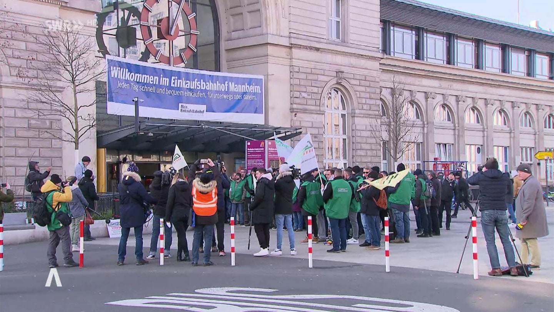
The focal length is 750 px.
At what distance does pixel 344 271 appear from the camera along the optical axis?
44.7 ft

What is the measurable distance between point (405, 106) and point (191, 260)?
3183 cm

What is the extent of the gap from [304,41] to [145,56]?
782 centimetres

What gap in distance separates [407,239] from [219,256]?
5185mm

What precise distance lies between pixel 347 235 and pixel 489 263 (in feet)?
19.1

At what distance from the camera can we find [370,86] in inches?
1555

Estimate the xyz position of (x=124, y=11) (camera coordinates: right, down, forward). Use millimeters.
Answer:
(-6328, -5962, 31188)

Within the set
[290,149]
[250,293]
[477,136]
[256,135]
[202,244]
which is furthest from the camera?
[477,136]

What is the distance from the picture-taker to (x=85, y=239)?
20.2 metres

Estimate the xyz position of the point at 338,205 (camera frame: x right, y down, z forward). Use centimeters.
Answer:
(133, 107, 1638)

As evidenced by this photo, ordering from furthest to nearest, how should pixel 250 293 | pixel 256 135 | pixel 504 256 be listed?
pixel 256 135 → pixel 504 256 → pixel 250 293

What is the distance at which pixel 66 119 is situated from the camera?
26562 millimetres

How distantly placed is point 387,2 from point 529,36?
53.6 feet

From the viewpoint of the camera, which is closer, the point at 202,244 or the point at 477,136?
the point at 202,244

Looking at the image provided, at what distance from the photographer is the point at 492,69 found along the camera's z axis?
172ft

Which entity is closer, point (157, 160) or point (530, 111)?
point (157, 160)

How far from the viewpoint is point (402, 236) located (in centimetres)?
1845

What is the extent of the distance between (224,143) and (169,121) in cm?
322

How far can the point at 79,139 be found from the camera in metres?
26.9

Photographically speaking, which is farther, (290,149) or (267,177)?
(290,149)

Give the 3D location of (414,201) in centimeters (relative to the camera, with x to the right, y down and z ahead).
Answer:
(365, 121, 2003)

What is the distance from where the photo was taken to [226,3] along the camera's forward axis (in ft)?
117

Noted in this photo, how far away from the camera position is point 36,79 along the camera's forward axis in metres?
25.4
